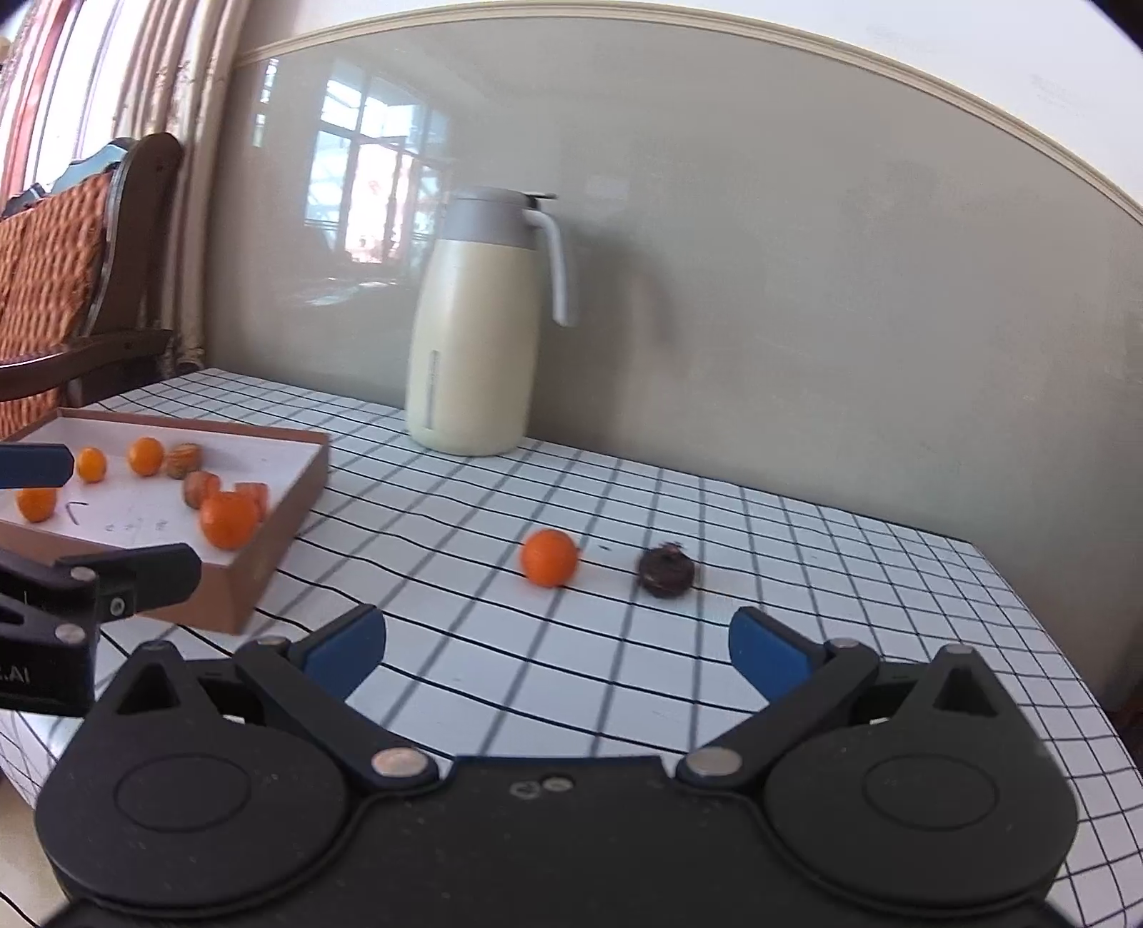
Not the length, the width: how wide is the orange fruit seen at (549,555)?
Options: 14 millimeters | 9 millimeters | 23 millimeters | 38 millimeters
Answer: 38 millimeters
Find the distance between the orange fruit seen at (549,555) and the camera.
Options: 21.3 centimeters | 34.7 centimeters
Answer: 34.7 centimeters
